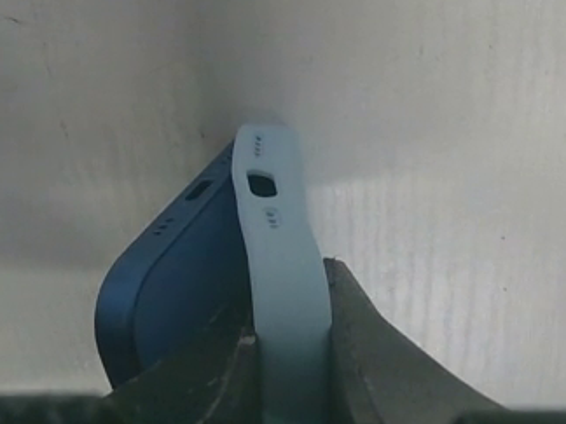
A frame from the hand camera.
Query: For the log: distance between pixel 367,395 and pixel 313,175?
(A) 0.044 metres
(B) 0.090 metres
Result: B
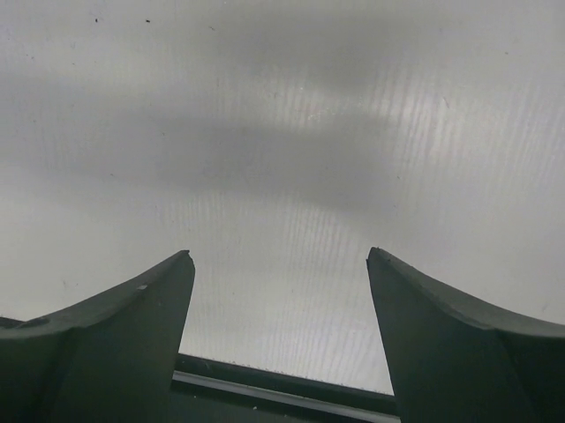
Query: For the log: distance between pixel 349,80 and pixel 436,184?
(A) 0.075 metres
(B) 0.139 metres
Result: A
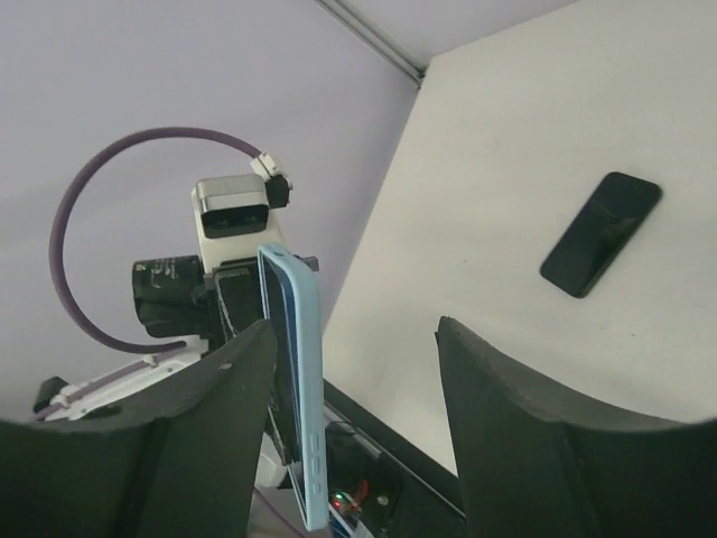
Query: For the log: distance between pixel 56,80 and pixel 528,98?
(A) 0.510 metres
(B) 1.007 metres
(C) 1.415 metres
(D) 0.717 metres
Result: D
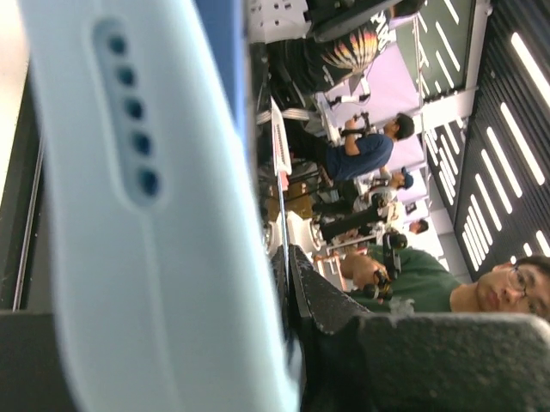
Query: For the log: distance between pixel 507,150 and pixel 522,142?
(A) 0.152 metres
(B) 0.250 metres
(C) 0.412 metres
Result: B
